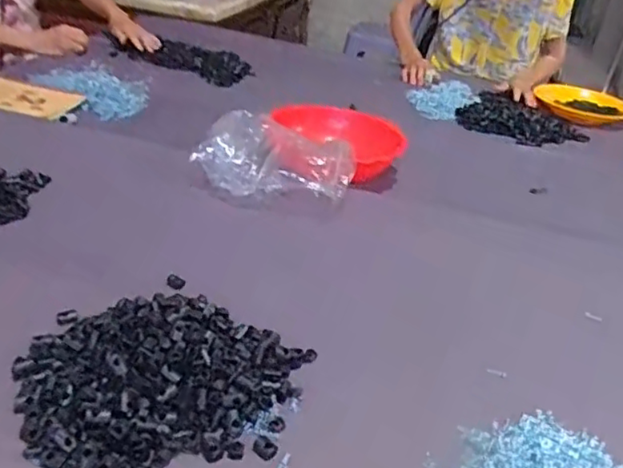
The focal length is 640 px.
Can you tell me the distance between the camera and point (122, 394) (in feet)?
1.84

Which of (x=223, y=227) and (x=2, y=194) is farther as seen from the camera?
(x=223, y=227)

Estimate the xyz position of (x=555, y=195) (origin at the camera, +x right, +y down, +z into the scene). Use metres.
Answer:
(0.457, -0.073, 1.191)

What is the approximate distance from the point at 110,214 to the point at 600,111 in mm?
1362

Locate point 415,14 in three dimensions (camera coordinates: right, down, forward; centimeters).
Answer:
(33.2, -70.4, 203.6)

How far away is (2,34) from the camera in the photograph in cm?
168.8

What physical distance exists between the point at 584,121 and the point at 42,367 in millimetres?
1509

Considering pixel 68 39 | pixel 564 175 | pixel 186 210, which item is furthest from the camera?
pixel 68 39

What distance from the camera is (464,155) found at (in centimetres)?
129.9

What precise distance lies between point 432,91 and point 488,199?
60.2 centimetres

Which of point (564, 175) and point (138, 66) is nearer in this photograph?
point (564, 175)

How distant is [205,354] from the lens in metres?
0.62

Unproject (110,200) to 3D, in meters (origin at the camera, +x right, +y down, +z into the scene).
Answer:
(-0.306, -0.051, 0.970)

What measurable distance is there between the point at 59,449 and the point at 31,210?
0.45 metres

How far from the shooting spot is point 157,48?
5.562 ft

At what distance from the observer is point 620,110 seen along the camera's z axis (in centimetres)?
170.4

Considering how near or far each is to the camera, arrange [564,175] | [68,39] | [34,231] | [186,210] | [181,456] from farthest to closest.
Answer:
[68,39], [564,175], [186,210], [34,231], [181,456]

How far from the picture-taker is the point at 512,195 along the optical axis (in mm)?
1181

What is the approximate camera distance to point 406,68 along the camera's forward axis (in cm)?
179.8

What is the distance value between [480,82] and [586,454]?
146.3 centimetres

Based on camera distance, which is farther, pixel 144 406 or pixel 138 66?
pixel 138 66

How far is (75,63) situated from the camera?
153.7 centimetres

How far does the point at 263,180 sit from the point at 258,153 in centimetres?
5.3
